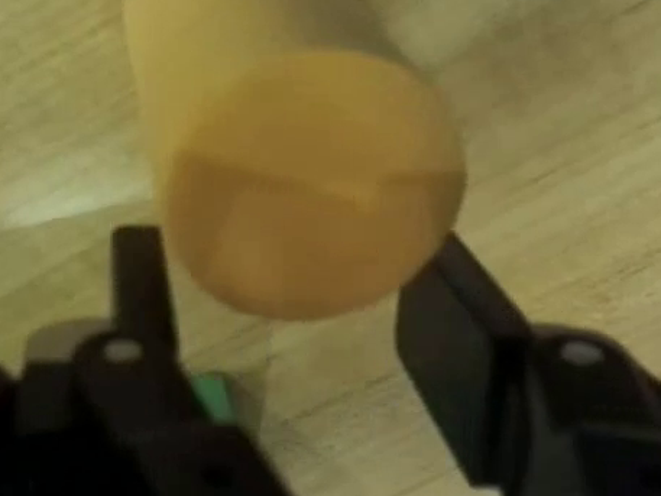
Depth to the spot at <290, 398>, please. -> 25 cm
Report the depth value at the spot at <287, 5>. -> 14 cm
Now determine: the spot at <279, 75> or the spot at <148, 15>, which is farther from the camera? -> the spot at <148, 15>
Please tell me the depth of the spot at <592, 154> as seen from the camera. -> 23 cm
From this vantage point, how far off is the spot at <525, 477>? -> 14 cm
